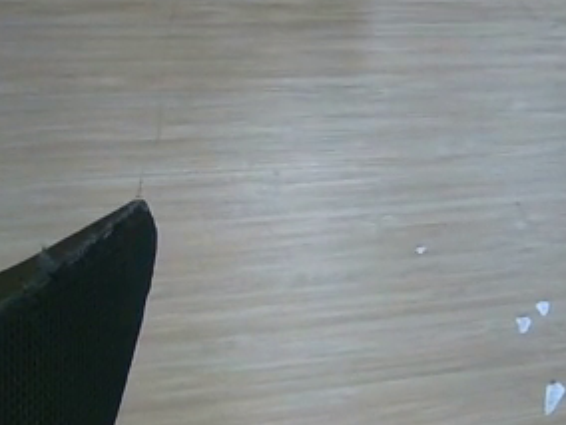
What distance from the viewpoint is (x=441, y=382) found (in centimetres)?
32.4

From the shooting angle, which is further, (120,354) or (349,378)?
(349,378)

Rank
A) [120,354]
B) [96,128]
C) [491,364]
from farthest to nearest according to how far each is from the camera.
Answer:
[491,364] → [96,128] → [120,354]

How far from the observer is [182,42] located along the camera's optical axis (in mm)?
259

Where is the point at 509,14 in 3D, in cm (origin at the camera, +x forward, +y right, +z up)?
(26.8, 8.1, 7.1)

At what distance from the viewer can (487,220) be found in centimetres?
29.9

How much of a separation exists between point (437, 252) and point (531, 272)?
0.042 m

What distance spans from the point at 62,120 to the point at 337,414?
0.155 metres

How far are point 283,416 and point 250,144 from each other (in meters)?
0.112

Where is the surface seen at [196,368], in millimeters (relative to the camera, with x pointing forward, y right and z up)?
(305, -31, -56)

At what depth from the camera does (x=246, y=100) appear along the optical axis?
0.269 m

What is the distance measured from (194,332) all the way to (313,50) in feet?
0.366

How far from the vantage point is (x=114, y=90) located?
0.860 feet

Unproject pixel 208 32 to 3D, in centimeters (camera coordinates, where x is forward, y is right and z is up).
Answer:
(25.8, -2.4, 5.9)

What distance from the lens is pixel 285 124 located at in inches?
10.78

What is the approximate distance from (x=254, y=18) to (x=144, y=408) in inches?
5.88

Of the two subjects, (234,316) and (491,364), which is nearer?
(234,316)

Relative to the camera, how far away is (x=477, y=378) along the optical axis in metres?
0.325

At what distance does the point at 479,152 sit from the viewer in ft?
0.942

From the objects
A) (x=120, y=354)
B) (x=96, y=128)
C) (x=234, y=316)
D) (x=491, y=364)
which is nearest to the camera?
(x=120, y=354)

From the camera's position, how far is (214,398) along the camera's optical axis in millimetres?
311

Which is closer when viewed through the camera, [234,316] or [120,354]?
[120,354]

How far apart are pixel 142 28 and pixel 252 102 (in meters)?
0.043
